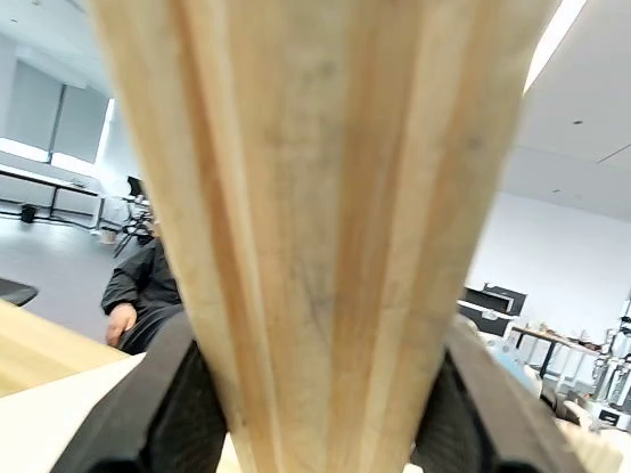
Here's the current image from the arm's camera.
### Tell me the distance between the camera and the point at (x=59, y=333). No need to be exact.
About 60 centimeters from the camera.

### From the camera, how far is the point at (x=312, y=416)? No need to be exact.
That's 7 centimeters.

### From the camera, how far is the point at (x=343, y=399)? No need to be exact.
The point at (x=343, y=399) sits about 6 centimeters away.

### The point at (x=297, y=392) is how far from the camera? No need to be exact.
6 centimeters, roughly.

